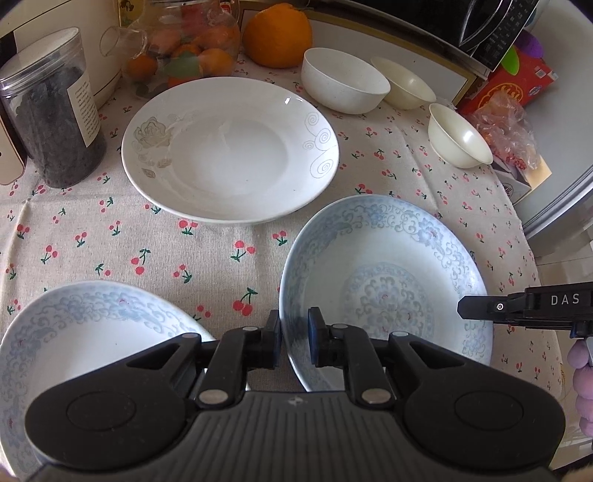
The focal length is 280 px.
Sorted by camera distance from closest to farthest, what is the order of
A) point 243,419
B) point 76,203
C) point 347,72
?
1. point 243,419
2. point 76,203
3. point 347,72

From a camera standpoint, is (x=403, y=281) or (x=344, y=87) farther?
(x=344, y=87)

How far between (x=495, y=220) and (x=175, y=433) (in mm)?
389

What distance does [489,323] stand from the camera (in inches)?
6.64

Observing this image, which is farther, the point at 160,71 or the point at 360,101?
the point at 360,101

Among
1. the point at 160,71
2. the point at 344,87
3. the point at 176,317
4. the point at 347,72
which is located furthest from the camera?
the point at 347,72

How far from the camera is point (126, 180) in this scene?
0.18 m

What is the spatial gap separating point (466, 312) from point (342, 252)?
101mm

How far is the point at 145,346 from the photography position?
134 millimetres

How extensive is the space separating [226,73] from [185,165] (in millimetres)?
132

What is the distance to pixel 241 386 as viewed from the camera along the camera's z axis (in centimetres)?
6.6

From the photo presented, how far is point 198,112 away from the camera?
8.73 inches

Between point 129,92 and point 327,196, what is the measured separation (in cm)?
25.2

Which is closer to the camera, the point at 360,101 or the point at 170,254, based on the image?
the point at 170,254

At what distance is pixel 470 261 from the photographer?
198 mm

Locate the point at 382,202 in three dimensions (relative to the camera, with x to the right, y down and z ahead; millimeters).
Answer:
(68, -38, 204)

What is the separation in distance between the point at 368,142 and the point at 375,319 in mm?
199

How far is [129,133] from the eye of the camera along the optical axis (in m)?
0.17

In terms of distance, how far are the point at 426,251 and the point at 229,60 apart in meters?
0.28

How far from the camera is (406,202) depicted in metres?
0.21

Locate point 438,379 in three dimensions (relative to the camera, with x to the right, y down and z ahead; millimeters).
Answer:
(39, 34, 62)

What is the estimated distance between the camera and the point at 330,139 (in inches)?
8.63

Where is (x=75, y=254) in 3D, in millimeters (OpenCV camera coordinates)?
(-156, 2, 151)
